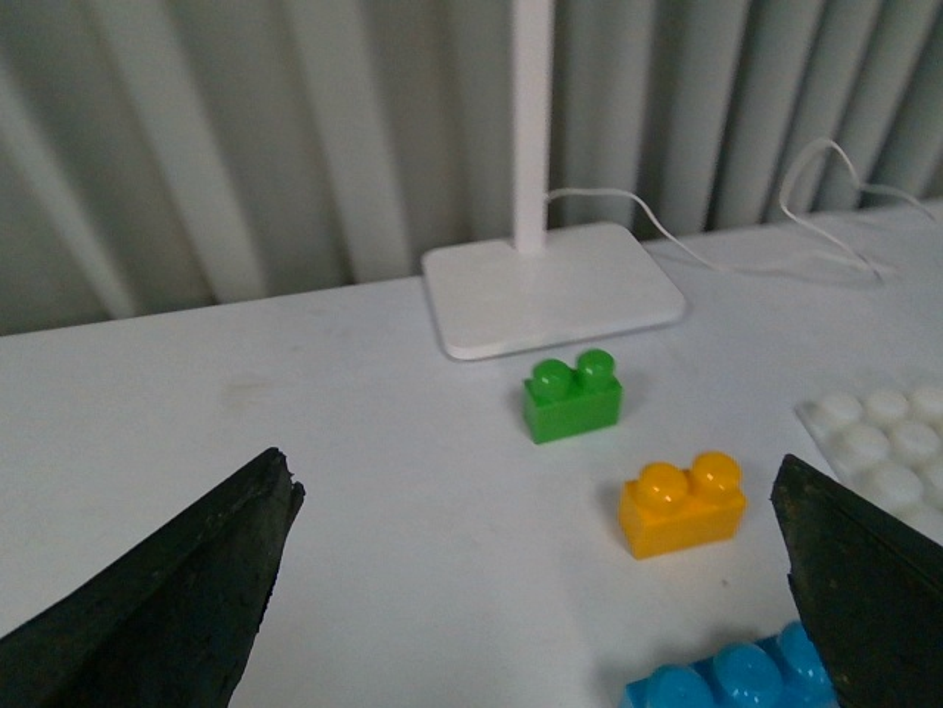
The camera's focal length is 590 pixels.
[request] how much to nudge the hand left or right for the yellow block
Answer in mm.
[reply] 110 millimeters right
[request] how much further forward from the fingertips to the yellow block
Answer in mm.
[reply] 167 millimeters
